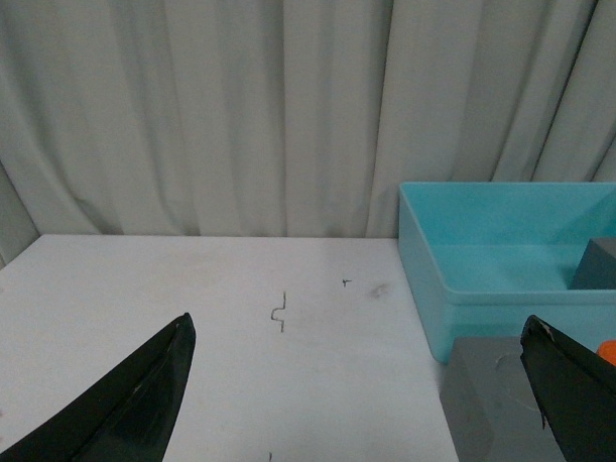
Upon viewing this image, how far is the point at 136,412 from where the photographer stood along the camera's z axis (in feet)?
0.242

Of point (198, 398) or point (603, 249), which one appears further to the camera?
point (603, 249)

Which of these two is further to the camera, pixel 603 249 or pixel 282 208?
pixel 282 208

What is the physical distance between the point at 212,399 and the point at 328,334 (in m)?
0.140

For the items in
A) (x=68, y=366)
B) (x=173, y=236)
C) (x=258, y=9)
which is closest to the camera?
(x=68, y=366)

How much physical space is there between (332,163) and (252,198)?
0.127m

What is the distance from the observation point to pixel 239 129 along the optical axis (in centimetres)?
52.1

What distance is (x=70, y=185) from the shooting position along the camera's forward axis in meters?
0.584

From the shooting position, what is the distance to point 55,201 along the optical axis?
0.594 meters

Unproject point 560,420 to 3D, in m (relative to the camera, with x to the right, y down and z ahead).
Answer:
(0.055, 0.041, 0.085)

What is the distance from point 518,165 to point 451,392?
1.131ft

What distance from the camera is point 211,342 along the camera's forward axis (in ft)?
1.445

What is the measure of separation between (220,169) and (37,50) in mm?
250

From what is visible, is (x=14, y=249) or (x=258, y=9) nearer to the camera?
(x=258, y=9)

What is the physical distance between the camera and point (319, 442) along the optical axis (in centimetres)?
34.0

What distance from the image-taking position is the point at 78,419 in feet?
0.217

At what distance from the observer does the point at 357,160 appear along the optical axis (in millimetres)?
542

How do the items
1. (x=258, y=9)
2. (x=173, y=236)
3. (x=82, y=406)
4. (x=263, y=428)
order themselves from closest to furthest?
(x=82, y=406), (x=263, y=428), (x=258, y=9), (x=173, y=236)

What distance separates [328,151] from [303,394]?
0.994 feet

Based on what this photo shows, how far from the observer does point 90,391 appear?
7.2 cm

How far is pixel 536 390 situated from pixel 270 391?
1.071ft

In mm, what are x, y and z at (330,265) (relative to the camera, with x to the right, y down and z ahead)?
(31, 48, 556)

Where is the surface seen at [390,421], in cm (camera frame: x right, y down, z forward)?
(7.4, 17.0, 35.6)
